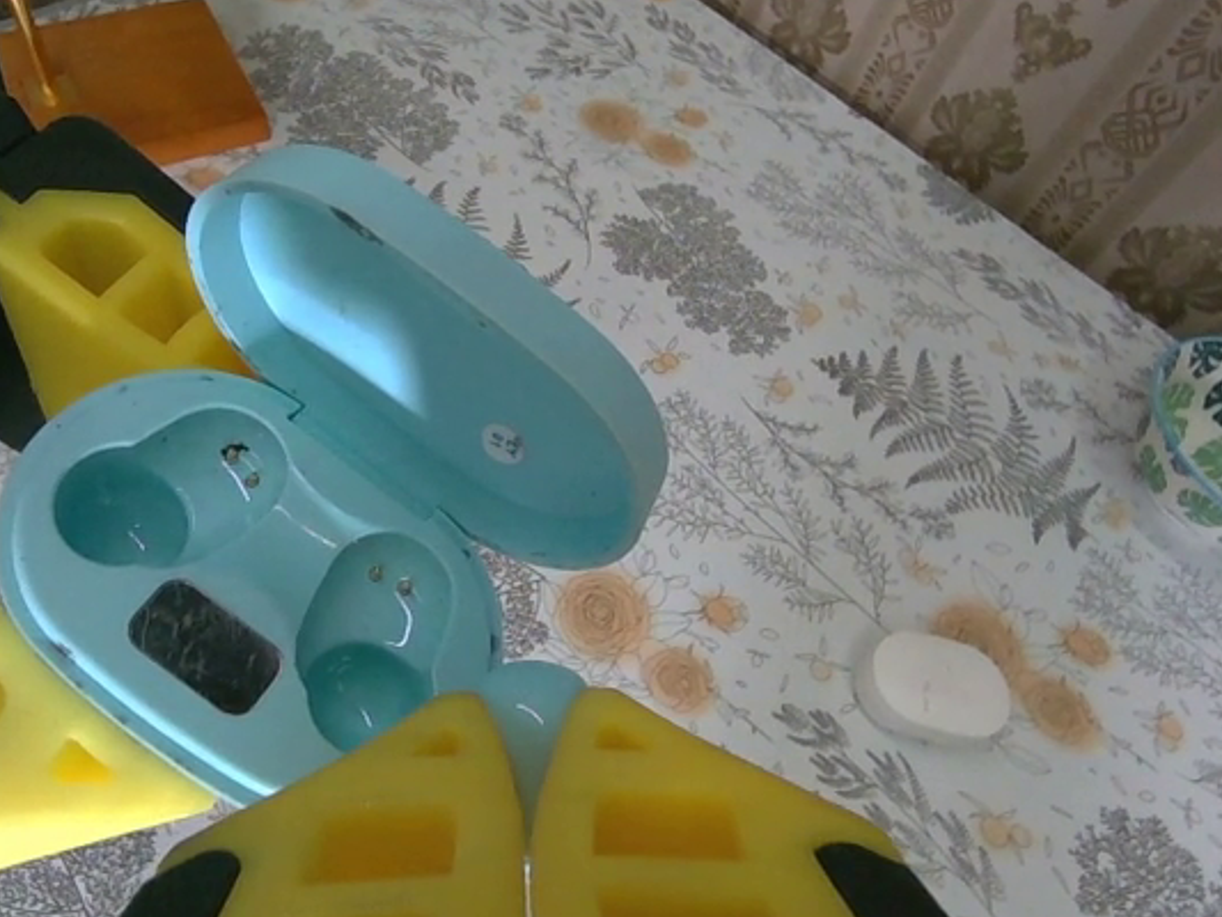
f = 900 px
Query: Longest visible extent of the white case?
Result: 62 mm.
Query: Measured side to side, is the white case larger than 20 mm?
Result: Yes.
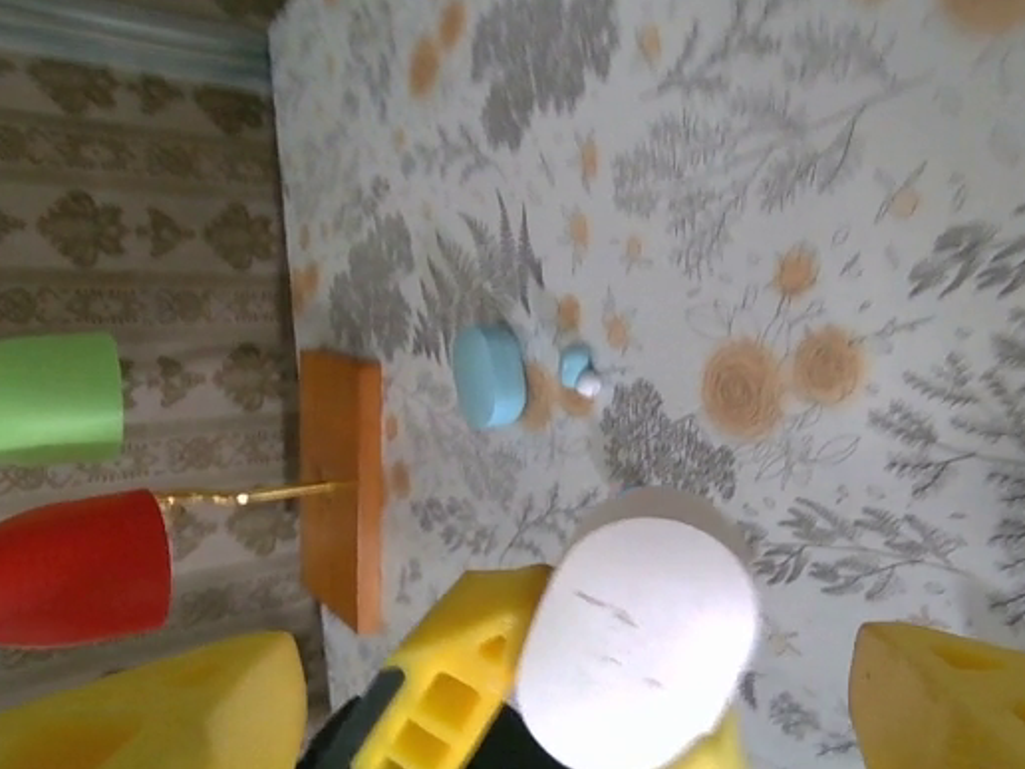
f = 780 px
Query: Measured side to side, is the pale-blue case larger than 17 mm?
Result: Yes.
